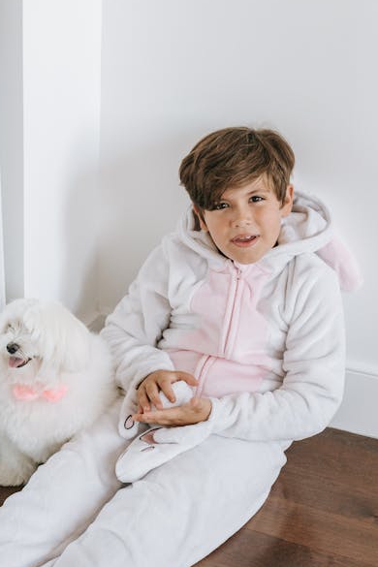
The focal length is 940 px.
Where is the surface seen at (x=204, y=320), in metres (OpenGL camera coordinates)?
(0.03, -0.07, -1.85)

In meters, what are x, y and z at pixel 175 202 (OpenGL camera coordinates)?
(-0.03, 0.18, -2.06)

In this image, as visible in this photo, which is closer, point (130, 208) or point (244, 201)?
point (244, 201)

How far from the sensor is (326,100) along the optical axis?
1.88m

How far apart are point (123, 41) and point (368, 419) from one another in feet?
3.18

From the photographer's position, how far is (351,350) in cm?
204

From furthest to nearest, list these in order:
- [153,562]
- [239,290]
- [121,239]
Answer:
1. [121,239]
2. [239,290]
3. [153,562]

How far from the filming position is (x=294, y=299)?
180 cm

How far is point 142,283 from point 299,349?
0.35m

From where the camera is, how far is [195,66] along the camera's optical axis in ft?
6.38

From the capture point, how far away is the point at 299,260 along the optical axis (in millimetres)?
1818

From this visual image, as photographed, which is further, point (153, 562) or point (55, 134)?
point (55, 134)

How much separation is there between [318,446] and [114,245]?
636 mm

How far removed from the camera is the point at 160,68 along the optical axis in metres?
1.98

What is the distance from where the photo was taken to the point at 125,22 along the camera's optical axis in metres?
1.97

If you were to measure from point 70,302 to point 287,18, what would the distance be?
77 centimetres

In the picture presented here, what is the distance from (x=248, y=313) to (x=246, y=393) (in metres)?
0.16

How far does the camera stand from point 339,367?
5.93 feet

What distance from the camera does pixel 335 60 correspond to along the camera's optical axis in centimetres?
184

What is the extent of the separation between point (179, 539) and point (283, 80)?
92 centimetres

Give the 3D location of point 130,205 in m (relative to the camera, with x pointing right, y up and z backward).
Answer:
(-0.13, 0.18, -2.11)

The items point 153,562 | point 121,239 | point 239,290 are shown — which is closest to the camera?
point 153,562
